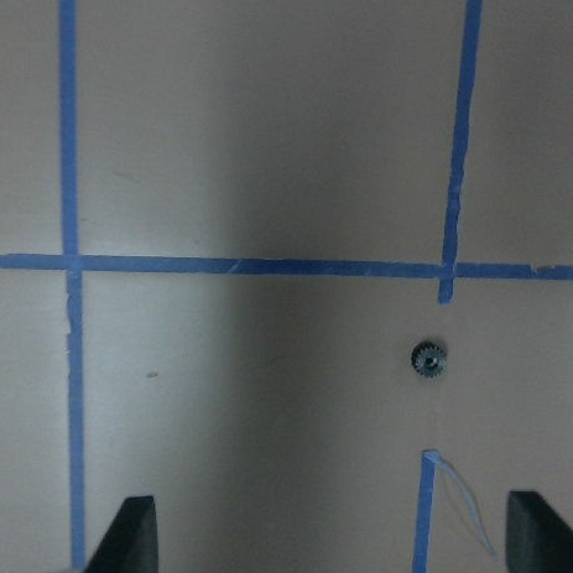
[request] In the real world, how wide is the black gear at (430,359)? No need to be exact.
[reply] 2 cm
